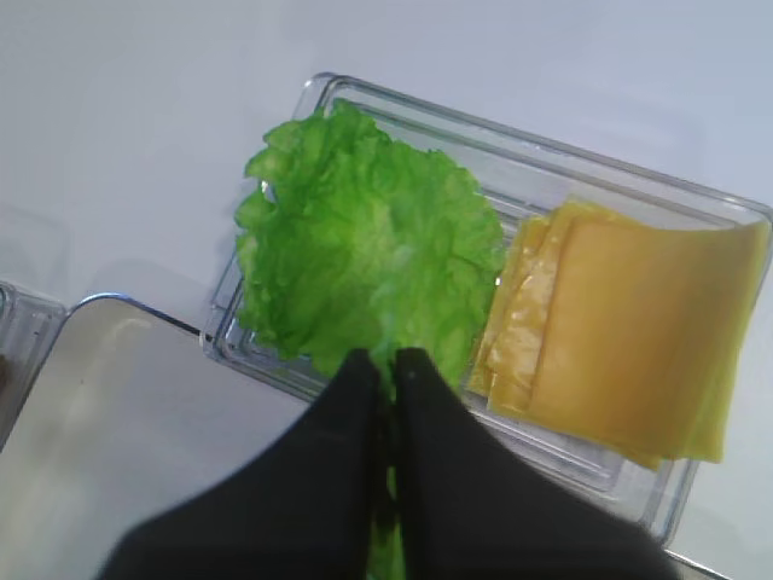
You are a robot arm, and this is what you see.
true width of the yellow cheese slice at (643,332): 0.071 meters.
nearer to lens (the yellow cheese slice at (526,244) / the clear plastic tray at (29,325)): The yellow cheese slice.
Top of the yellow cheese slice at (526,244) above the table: 0.039 meters.
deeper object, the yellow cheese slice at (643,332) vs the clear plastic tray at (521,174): The clear plastic tray.
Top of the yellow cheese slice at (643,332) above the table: 0.078 meters.
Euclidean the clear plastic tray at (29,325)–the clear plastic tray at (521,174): 0.288 meters.
